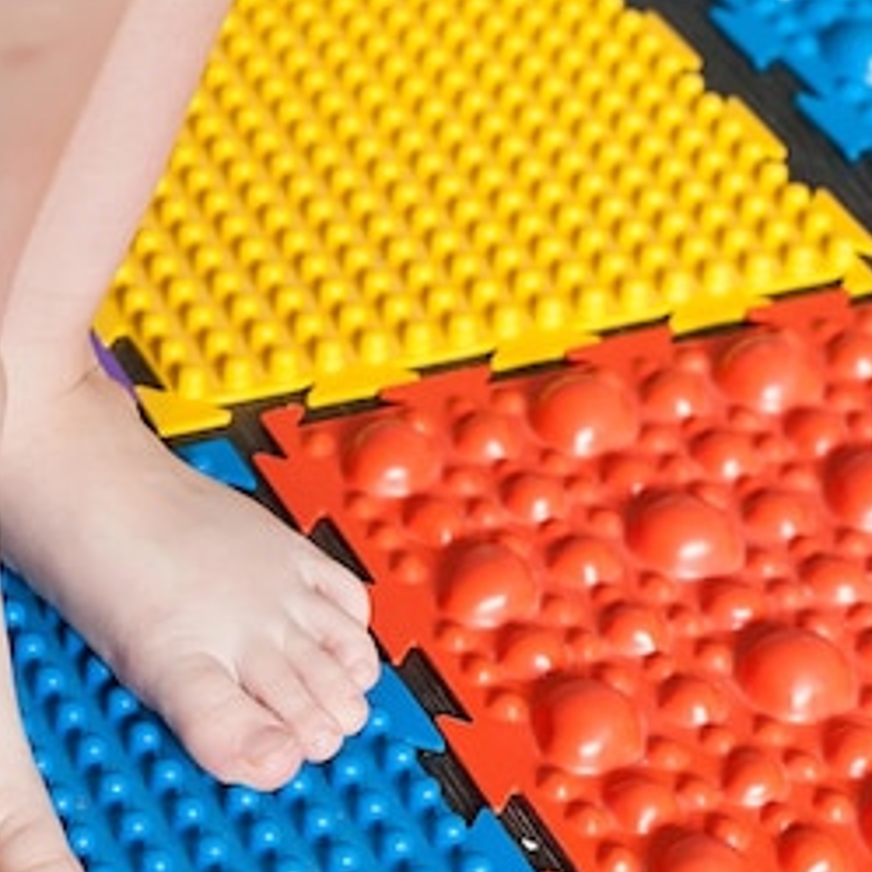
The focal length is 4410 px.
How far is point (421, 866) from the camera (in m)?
1.118
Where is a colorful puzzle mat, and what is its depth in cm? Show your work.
Position in the image: (450, 183)
Edge pixels: (141, 232), (772, 141)
Span in the image = sqrt((772 - 141)**2 + (232 - 141)**2) = 638 px
Real span ~ 19.5 cm
Distance = focal length * real span / span in the image = 4410 * 19.5 / 638 = 134.8 cm
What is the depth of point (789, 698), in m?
1.166
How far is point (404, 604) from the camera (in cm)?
119.6
